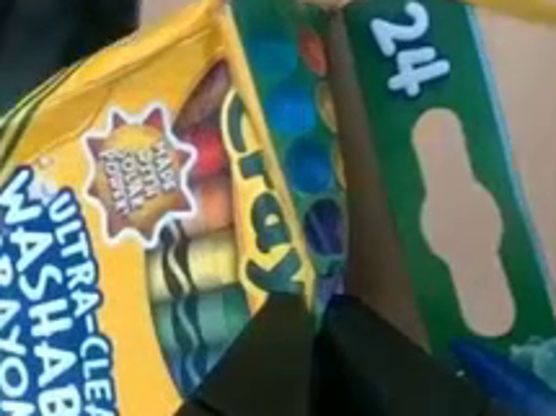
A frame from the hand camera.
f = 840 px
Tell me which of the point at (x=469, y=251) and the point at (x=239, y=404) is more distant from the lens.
the point at (x=469, y=251)
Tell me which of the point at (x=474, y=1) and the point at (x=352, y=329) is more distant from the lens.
the point at (x=474, y=1)
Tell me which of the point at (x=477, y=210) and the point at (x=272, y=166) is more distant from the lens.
the point at (x=477, y=210)
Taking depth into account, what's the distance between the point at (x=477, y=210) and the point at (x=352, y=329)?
about 14.0 cm
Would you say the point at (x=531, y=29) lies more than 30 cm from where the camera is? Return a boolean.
false
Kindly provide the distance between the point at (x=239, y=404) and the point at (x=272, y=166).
about 4.6 cm
